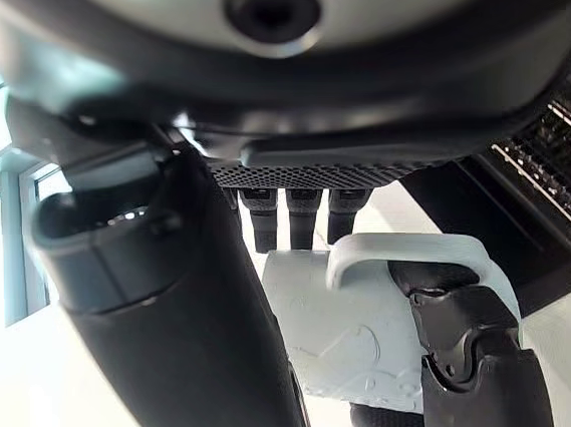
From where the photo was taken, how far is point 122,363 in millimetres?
59

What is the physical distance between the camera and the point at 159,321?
57 mm

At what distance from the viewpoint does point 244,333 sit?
0.228 feet

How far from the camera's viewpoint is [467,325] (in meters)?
0.13

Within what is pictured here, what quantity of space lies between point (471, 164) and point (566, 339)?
23.5 centimetres

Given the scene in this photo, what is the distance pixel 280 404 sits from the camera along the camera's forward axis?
3.18 inches

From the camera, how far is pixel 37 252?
0.169 ft

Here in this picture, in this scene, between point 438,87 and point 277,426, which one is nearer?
point 438,87

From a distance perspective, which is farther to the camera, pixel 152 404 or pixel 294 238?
pixel 294 238

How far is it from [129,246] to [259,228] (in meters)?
0.10

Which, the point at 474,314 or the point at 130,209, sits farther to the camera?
the point at 474,314

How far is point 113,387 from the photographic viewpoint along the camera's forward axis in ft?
0.20

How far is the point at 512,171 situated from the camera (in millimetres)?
422

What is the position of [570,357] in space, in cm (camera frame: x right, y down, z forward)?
(29.2, 14.8, 30.8)

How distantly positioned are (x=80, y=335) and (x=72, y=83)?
46mm

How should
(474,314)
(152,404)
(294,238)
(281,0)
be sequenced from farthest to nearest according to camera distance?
(294,238) > (474,314) > (152,404) > (281,0)

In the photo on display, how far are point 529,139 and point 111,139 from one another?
55.1 centimetres

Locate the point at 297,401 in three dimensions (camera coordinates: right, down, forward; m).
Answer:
(0.004, 0.061, 0.095)

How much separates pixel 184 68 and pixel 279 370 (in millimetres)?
75

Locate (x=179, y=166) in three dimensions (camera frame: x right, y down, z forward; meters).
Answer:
(-0.020, -0.009, 0.058)

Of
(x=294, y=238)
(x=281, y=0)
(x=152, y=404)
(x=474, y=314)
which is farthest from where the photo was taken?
(x=294, y=238)

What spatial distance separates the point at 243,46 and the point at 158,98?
0.053 ft

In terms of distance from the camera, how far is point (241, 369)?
7.0 centimetres
